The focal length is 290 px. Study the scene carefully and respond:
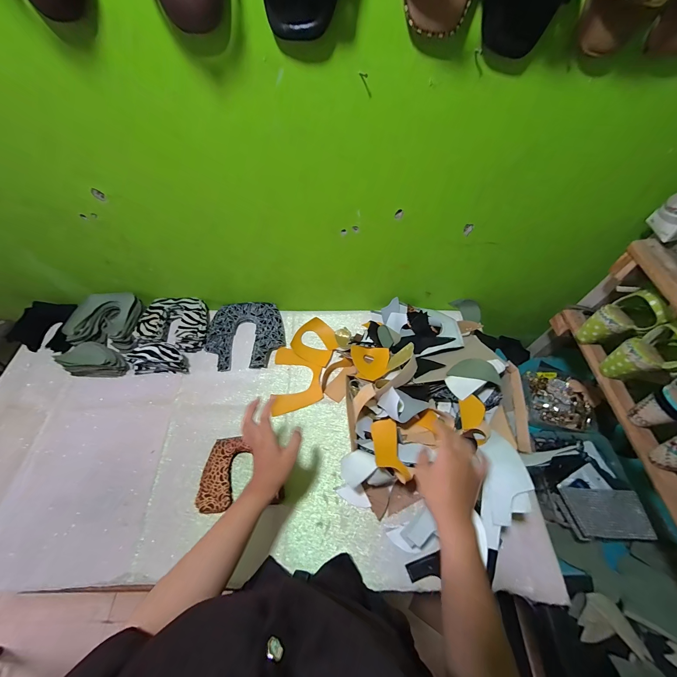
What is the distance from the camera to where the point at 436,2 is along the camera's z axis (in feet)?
1.05

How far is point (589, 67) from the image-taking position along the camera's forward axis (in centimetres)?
37.8

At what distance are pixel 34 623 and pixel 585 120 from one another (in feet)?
6.98

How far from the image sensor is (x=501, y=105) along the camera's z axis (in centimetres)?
41.5

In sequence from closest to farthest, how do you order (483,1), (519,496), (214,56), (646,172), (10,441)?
(483,1)
(214,56)
(519,496)
(646,172)
(10,441)

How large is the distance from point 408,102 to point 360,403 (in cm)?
48.5

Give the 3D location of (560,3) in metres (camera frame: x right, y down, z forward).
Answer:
(0.252, -0.381, 0.325)

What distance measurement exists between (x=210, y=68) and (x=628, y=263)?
0.78 meters

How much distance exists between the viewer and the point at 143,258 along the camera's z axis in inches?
26.91

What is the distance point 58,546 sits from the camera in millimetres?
523

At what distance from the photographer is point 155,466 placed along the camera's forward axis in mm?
600

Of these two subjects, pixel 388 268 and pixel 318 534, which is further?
pixel 388 268

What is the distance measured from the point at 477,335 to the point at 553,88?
19.76 inches

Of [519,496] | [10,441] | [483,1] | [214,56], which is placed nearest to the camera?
[483,1]

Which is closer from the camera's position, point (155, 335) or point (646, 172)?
point (646, 172)

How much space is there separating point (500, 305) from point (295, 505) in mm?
728

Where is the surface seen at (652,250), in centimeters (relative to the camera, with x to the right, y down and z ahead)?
(56.4, -15.7, 51.2)

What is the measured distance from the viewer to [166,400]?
2.206 ft

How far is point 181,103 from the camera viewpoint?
439mm

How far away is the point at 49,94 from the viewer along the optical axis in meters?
0.41

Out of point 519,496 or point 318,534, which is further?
point 318,534

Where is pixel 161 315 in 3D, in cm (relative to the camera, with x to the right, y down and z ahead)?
(-46.2, -6.1, 74.6)

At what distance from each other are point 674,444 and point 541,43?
62.6 centimetres
